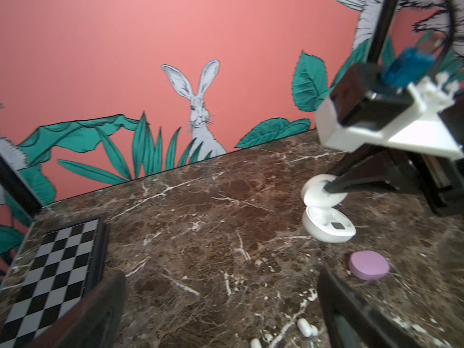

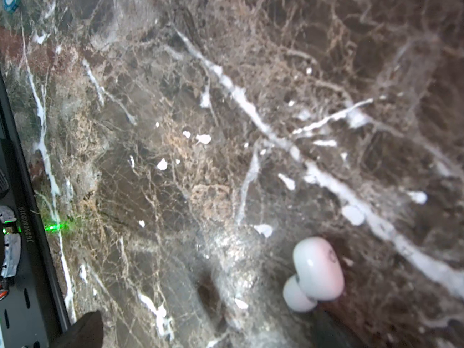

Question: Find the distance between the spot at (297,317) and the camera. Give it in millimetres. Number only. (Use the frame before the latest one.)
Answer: 326

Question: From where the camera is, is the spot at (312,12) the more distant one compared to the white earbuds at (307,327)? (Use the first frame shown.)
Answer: Yep.

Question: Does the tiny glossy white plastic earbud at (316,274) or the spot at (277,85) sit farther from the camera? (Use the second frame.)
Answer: spot at (277,85)

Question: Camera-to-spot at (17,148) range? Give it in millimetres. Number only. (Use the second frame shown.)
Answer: 219

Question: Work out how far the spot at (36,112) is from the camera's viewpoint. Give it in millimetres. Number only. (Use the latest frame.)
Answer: 208

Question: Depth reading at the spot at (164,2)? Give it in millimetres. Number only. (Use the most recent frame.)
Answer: 153

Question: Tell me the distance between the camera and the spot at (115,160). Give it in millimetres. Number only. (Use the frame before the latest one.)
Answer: 582

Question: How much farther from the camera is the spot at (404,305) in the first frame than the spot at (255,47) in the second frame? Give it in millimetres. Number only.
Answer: 213

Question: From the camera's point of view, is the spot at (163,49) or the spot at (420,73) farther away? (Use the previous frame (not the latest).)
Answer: spot at (163,49)

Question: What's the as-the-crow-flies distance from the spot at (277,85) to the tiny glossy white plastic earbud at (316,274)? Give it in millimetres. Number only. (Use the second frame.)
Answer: 79

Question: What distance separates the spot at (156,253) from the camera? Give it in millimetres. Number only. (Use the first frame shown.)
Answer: 416

